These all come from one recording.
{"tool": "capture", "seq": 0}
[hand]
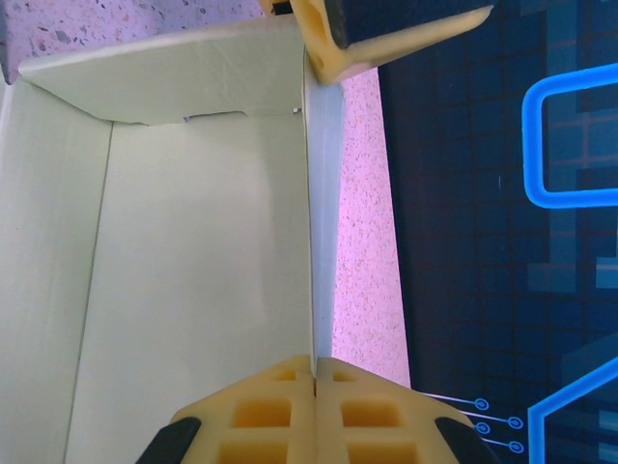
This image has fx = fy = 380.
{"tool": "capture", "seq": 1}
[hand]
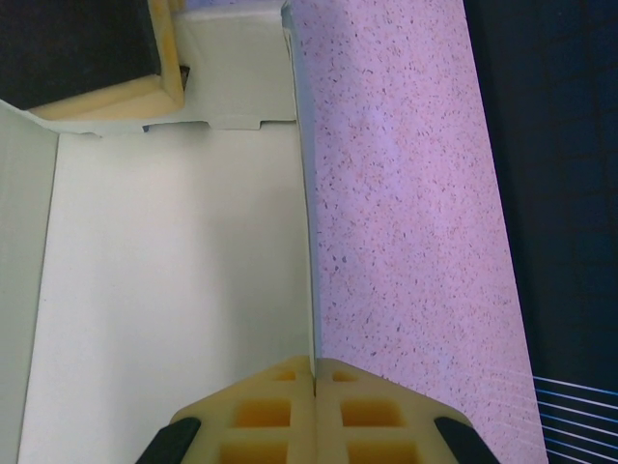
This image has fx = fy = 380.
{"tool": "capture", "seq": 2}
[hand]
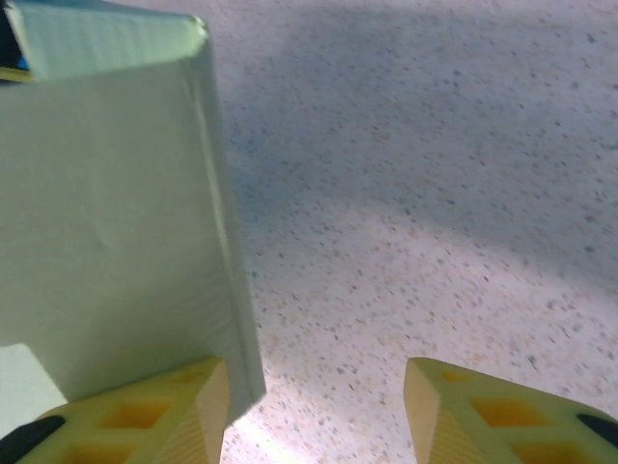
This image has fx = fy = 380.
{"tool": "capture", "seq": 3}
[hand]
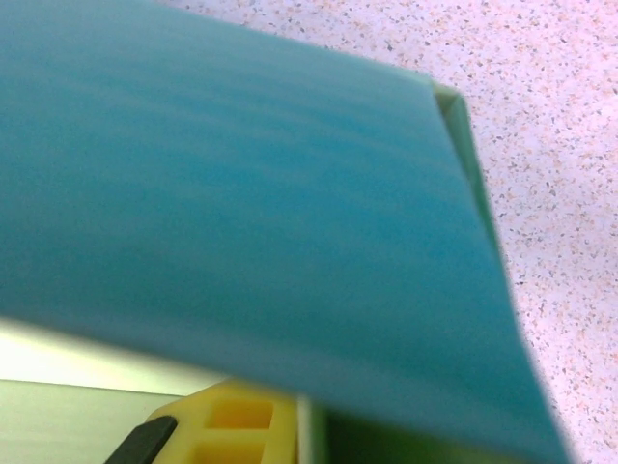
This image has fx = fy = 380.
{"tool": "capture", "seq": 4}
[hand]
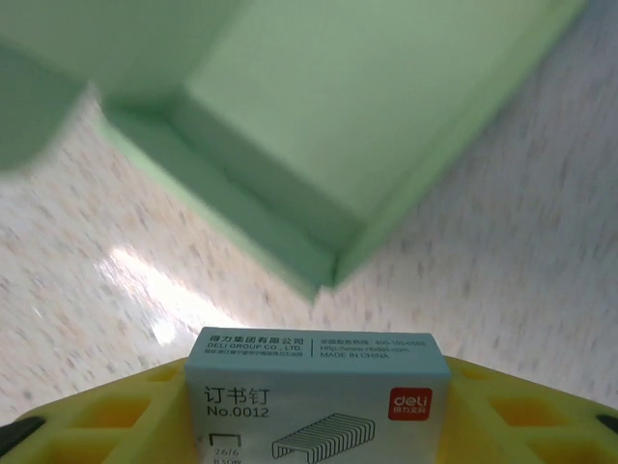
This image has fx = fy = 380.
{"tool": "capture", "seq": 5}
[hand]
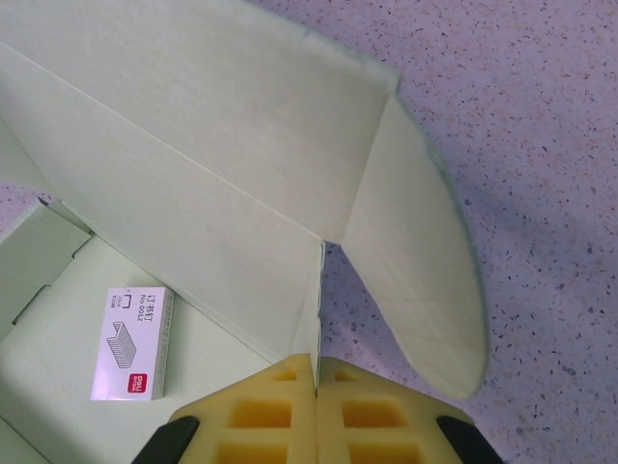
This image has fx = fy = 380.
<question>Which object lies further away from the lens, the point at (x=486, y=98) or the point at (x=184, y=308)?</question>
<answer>The point at (x=486, y=98).</answer>
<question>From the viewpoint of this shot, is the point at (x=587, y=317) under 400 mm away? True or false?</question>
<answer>True.</answer>
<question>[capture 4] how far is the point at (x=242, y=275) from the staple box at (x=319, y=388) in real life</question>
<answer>About 101 mm.</answer>
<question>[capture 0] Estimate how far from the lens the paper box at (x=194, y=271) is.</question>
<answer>About 143 mm.</answer>
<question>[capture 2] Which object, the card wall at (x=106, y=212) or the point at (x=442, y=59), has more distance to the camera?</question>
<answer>The point at (x=442, y=59).</answer>
